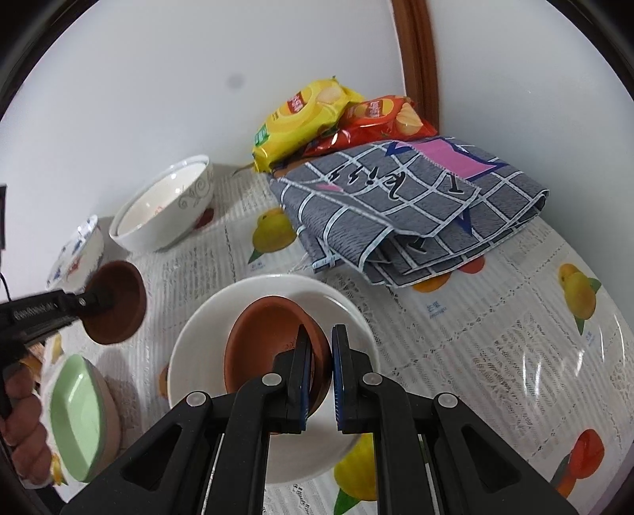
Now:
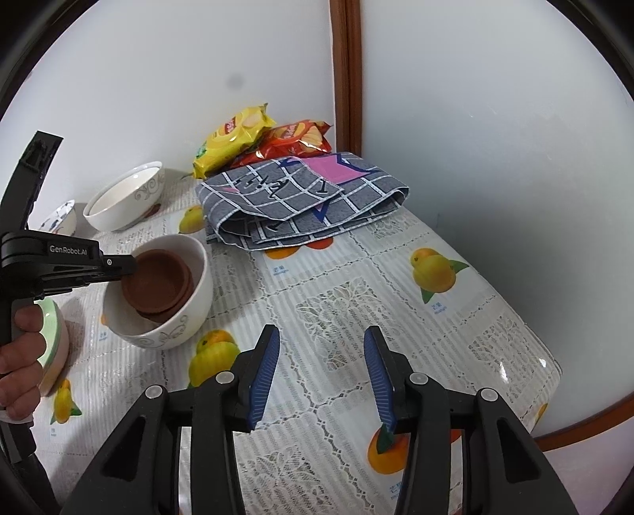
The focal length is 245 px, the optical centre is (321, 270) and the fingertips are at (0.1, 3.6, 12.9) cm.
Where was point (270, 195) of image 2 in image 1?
[390, 196]
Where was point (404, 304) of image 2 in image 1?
[567, 339]
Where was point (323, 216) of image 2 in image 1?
[469, 226]
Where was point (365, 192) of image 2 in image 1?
[506, 194]
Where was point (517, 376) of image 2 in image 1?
out of view
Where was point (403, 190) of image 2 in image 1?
[545, 194]
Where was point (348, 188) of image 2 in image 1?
[482, 187]
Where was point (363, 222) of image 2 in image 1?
[509, 233]
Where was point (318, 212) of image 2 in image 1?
[462, 221]
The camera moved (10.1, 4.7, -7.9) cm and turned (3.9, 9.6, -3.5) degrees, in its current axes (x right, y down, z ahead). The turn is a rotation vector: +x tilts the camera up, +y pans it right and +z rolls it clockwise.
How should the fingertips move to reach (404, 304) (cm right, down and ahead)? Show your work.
In image 1: (567, 339)
Lens distortion: too large to triangulate
Depth by eye ≈ 22.7 cm
Right of the camera ≈ 8.0 cm
Down from the camera ≈ 3.3 cm
Offset = (right, down, depth) - fingertips = (8.0, 3.3, 22.7) - (0.1, 3.6, 12.9) = (7.9, -0.3, 9.8) cm
Between the fingers? no
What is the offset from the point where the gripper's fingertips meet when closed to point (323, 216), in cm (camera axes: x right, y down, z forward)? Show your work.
In image 1: (469, 226)
Lens distortion: too large to triangulate
Depth by eye ≈ 29.4 cm
Right of the camera ≈ 0.1 cm
Down from the camera ≈ -6.6 cm
Offset = (right, down, depth) - fingertips = (0.1, -6.6, 29.4) - (0.1, 3.6, 12.9) = (0.0, -10.2, 16.5) cm
Between the fingers? no
